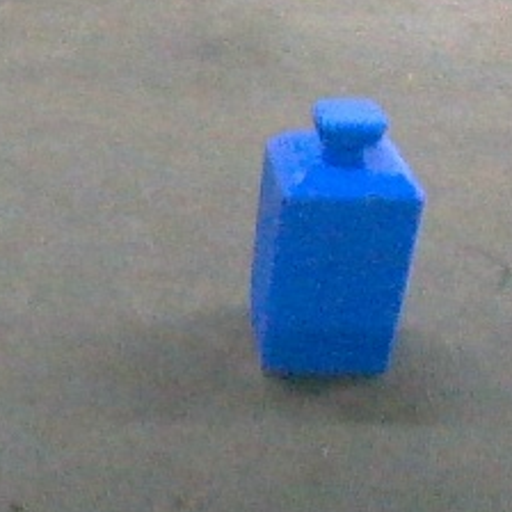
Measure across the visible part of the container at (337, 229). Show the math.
True size: about 9.5 cm
Edge pixels: (322, 375), (352, 100)
Apparent size = sqrt((352 - 322)^2 + (375 - 100)^2) = 277 px
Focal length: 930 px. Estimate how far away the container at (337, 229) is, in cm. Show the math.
Distance = focal length * true size / apparent size = 930 * 9.5 / 277 = 31.9 cm
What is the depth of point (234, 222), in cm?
43.4
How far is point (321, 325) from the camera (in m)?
0.32
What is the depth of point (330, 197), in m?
0.29
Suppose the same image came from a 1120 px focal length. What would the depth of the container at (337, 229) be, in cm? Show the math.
Distance = focal length * true size / apparent size = 1120 * 9.5 / 277 = 38.4 cm
